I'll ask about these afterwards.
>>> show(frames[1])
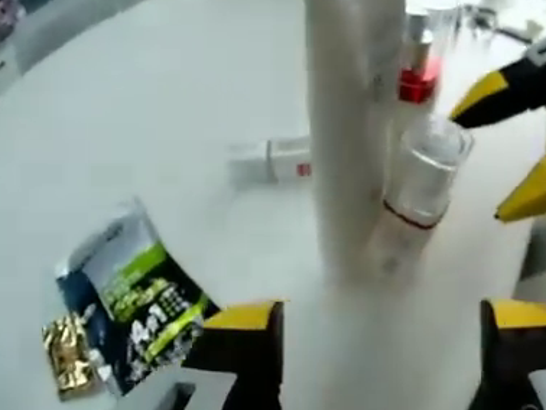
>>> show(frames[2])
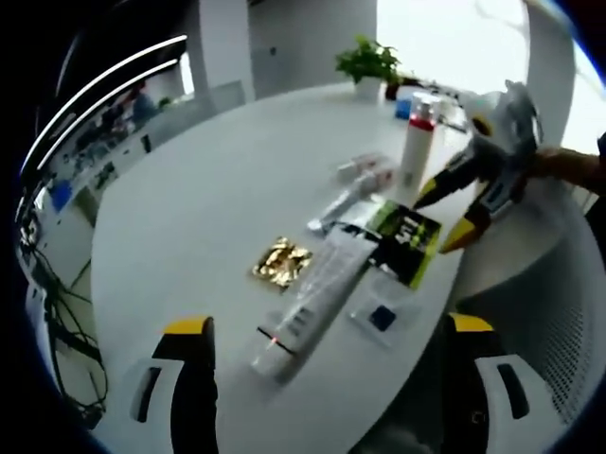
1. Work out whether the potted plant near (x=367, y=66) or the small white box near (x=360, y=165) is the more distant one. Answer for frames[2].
potted plant
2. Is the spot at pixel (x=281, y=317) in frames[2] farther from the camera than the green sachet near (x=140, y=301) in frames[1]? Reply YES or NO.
NO
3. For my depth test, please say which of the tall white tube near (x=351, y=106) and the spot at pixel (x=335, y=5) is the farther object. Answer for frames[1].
tall white tube near (x=351, y=106)
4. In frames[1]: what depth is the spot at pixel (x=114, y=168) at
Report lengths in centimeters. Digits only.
30.6
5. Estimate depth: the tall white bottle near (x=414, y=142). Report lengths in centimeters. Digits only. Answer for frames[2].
24.3
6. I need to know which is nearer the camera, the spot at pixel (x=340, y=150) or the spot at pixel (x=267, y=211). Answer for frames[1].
spot at pixel (x=340, y=150)
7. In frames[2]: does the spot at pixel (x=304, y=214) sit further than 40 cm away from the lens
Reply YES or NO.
NO
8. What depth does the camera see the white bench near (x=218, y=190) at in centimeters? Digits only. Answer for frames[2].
34.8
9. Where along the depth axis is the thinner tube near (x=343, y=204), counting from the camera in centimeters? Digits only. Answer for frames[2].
29.9
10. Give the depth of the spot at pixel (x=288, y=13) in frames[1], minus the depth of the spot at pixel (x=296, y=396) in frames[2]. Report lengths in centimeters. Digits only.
38.9
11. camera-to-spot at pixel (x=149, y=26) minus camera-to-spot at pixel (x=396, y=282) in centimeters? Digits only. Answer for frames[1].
40.6
